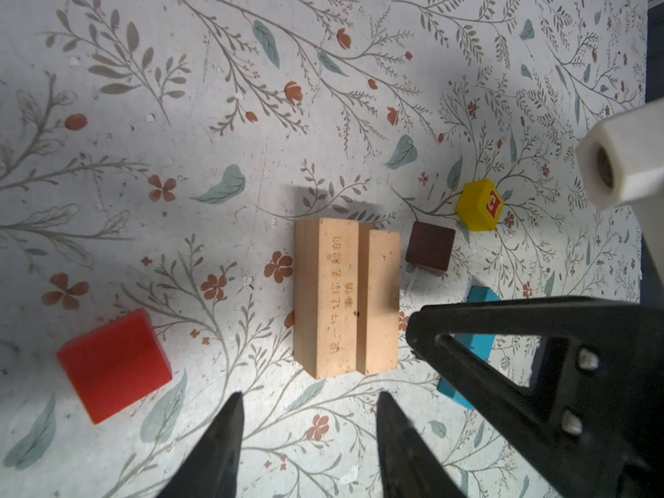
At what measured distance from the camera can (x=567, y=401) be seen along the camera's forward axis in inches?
4.13

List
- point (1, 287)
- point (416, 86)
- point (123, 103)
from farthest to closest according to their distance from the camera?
1. point (416, 86)
2. point (123, 103)
3. point (1, 287)

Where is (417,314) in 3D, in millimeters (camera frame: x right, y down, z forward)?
(41, 29, 139)

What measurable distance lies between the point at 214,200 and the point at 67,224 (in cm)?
5.9

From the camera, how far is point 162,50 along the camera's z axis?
0.123 m

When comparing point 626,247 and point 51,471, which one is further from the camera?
point 626,247

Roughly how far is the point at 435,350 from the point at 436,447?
0.490 feet

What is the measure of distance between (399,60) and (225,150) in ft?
0.476

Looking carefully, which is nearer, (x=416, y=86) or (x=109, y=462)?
(x=109, y=462)

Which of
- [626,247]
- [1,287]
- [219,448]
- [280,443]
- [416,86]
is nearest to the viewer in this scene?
[219,448]

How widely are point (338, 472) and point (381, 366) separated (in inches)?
3.11

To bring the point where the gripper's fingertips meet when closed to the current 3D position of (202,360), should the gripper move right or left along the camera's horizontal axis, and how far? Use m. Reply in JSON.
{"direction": "left", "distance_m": 0.056}

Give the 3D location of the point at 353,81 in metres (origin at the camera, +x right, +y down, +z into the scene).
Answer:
(0.013, -0.101, 0.183)

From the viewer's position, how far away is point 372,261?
0.154 metres

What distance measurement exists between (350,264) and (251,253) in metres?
0.053

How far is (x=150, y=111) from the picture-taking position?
12.0 cm

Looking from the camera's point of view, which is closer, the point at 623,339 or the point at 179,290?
the point at 623,339

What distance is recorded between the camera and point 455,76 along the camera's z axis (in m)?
0.241

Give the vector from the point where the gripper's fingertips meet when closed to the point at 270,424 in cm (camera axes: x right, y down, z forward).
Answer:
(-2.6, 4.1, 6.0)

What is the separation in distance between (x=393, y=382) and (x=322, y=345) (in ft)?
0.308

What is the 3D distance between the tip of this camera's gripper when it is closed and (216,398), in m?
0.070

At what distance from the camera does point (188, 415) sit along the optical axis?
131 mm

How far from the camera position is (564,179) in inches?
13.92

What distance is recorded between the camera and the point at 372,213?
19.3cm

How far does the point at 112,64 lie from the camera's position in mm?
112

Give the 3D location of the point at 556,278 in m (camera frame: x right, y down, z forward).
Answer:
(0.258, 0.032, 0.346)

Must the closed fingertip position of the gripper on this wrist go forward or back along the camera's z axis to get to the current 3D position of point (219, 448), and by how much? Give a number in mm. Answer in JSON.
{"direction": "back", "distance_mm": 26}
